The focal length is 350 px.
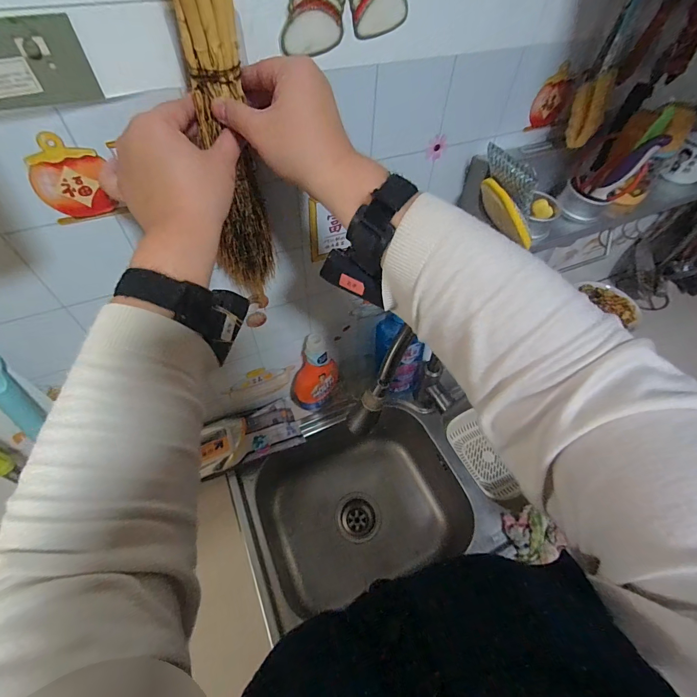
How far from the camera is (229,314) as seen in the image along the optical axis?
306 millimetres

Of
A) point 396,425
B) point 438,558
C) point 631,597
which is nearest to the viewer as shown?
point 631,597

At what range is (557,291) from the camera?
239mm

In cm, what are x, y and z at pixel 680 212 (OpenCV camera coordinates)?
(79.5, -32.4, 84.3)

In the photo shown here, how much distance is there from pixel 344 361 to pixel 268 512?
389 mm

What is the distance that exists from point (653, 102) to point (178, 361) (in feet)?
3.293

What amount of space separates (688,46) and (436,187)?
1.250ft

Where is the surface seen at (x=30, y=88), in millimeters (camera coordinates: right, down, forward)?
(-241, -198, 268)

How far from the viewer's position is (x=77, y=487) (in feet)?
0.649

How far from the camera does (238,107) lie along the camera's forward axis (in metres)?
0.270

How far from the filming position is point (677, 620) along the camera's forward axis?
159 millimetres

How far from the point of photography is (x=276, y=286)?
1.738 ft

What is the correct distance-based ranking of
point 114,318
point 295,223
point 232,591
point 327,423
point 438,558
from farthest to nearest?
point 327,423 > point 438,558 > point 232,591 > point 295,223 > point 114,318

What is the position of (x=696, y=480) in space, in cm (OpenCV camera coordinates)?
(16.6, 6.3, 16.8)

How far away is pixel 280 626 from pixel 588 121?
2.856 ft

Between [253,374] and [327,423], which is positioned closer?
[253,374]

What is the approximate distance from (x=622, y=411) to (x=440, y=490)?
0.665 m

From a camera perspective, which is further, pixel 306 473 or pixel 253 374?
pixel 306 473

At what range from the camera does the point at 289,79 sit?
0.843 feet

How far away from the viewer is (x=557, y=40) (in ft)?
1.384

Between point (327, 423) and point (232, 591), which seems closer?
point (232, 591)

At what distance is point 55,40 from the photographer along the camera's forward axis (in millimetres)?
256

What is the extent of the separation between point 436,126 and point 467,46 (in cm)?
7.9
